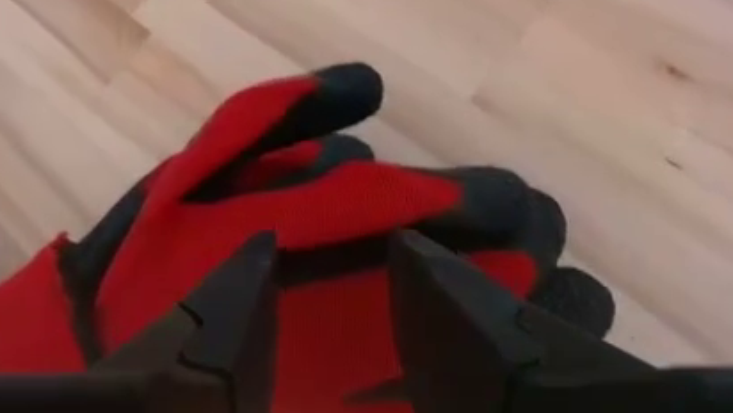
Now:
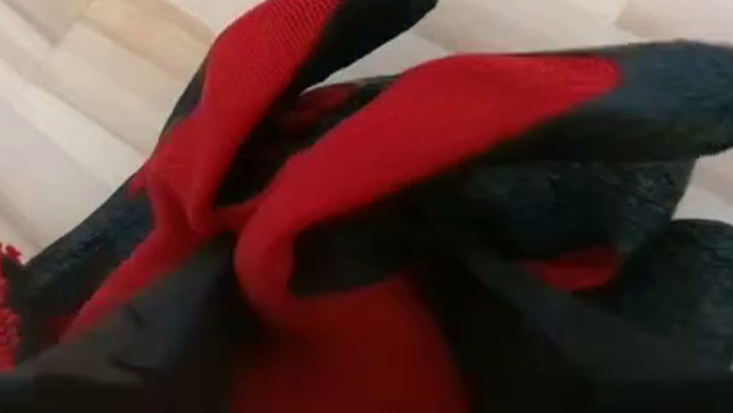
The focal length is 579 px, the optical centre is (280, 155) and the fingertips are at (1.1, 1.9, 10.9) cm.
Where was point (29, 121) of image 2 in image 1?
[85, 136]
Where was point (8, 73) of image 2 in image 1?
[70, 101]
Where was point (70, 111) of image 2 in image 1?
[115, 131]
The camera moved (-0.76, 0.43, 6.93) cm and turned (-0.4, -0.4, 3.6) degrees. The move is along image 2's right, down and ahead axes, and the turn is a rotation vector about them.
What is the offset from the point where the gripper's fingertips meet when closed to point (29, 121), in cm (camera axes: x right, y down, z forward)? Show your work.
In image 1: (85, 136)
Lens distortion: small
Corrected for the turn = (85, 136) rotated by (0.4, 0.4, -3.6) degrees = (89, 144)
Parallax in x = 89 - 29 = 60 px
Pixels from centre = 89 - 280 = -191 px
Depth = (focal length * move right - pixels from centre * move ahead) / parallax = (579 * (-0.76) - (-191) * 6.93) / 60 = (-440.04 - (-1323.63)) / 60 = 883.59 / 60 = 14.7 cm
Right of the camera = (x - centre x) * depth / focal length = (29 - 280) * 14.7 / 579 = -6.4 cm
Down from the camera = (y - centre y) * depth / focal length = (121 - 155) * 14.7 / 579 = -0.9 cm
Offset = (right, down, depth) - fingertips = (-6.4, -0.9, 14.7) - (1.1, 1.9, 10.9) = (-7.5, -2.8, 3.8) cm
Between the fingers? no
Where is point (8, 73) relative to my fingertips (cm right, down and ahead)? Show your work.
In image 1: (70, 101)
Lens distortion: small
Corrected for the turn = (70, 101) rotated by (0.4, 0.4, -3.6) degrees = (71, 110)
Parallax in x = 71 - 8 = 63 px
Pixels from centre = 71 - 280 = -209 px
Depth = (focal length * move right - pixels from centre * move ahead) / parallax = (579 * (-0.76) - (-209) * 6.93) / 63 = (-440.04 - (-1448.37)) / 63 = 1008.33 / 63 = 16.0 cm
Right of the camera = (x - centre x) * depth / focal length = (8 - 280) * 16.0 / 579 = -7.5 cm
Down from the camera = (y - centre y) * depth / focal length = (73 - 155) * 16.0 / 579 = -2.3 cm
Offset = (right, down, depth) - fingertips = (-7.5, -2.3, 16.0) - (1.1, 1.9, 10.9) = (-8.6, -4.2, 5.1) cm
Between the fingers? no
